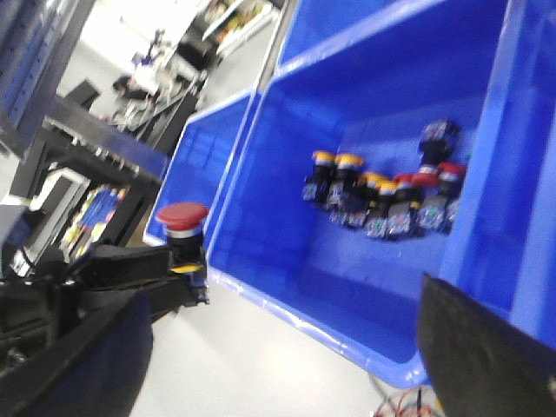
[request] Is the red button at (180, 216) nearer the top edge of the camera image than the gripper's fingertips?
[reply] yes
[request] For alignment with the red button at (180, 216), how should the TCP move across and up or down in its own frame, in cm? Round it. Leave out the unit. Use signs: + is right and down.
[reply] [-8, 5]
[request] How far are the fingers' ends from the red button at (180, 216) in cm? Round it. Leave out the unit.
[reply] 21
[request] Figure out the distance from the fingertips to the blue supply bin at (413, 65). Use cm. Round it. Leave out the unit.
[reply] 44
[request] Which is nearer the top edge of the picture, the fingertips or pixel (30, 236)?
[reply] pixel (30, 236)
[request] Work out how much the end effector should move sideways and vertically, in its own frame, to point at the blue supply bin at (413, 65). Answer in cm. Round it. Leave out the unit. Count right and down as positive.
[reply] [15, -4]
